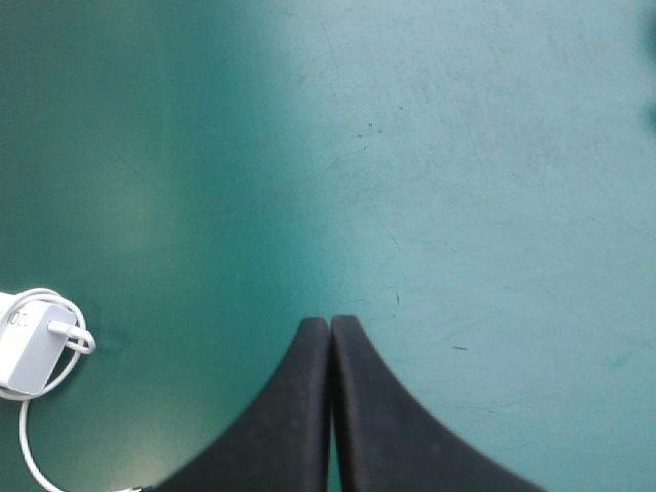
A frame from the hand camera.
Please tell me the depth of the surface at x=161, y=323 as seen from the camera. In inches, please. Number only.
13.7

What's the distance from my viewpoint to the surface at x=632, y=63, in inches? Number only.
16.1

Looking at this photo, is the surface at x=25, y=165 or the surface at x=449, y=297 farther from where the picture was taken?
surface at x=25, y=165

i need the depth for the surface at x=216, y=262
In inches, please. Number only.
14.3

The surface at x=487, y=292 — depth, in inches? Number only.
13.4

Between the surface at x=487, y=292 and the surface at x=216, y=262, how far is it, in inches? Number only.
7.4

Quick one: depth of the surface at x=62, y=214, in inches? Number only.
15.3

